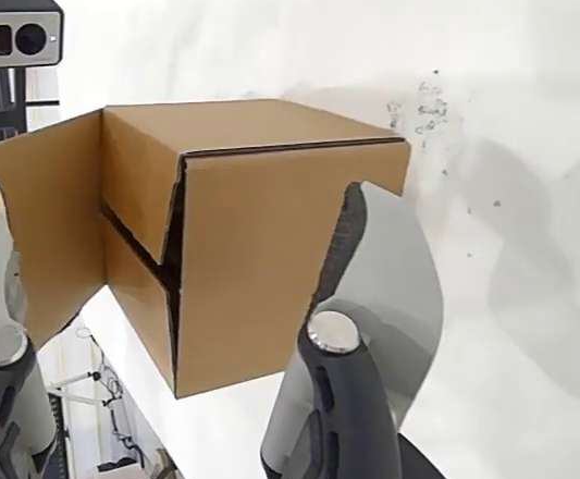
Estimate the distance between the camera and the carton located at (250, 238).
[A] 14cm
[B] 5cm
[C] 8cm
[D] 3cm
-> [A] 14cm
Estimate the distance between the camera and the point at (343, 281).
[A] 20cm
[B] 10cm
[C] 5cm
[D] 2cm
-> [B] 10cm
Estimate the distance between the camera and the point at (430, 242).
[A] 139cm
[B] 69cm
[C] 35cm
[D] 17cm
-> [D] 17cm
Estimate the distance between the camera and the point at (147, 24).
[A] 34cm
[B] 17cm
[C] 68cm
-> [A] 34cm
